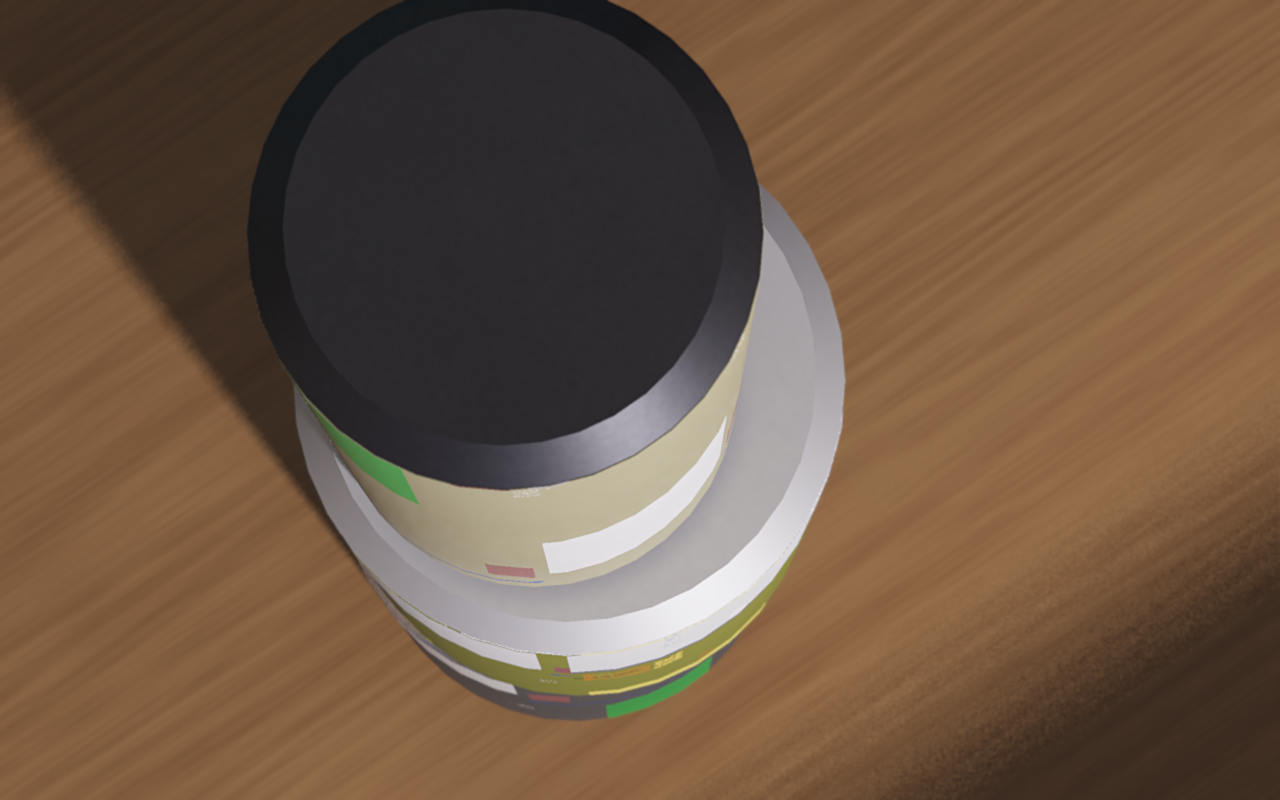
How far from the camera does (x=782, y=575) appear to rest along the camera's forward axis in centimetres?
64.6

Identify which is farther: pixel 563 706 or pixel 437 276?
pixel 563 706

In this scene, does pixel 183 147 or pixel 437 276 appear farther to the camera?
pixel 183 147

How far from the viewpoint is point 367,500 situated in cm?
56.1

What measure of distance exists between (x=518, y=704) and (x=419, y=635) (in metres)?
0.070

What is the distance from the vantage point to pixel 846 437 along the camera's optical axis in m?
0.784

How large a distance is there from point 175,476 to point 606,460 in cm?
36.2

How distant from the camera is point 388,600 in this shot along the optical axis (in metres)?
0.673

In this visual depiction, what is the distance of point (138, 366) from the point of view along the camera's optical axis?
30.92 inches

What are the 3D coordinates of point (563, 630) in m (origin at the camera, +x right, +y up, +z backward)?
(-0.010, -0.031, -0.560)

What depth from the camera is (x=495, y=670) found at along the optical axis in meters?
0.632

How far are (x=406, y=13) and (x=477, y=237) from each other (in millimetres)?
25

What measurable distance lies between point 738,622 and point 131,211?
205 mm

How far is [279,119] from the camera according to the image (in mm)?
435

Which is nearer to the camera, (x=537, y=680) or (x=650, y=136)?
(x=650, y=136)

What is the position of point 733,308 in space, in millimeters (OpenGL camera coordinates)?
(10, 9, -431)

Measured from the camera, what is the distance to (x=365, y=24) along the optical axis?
0.436 metres
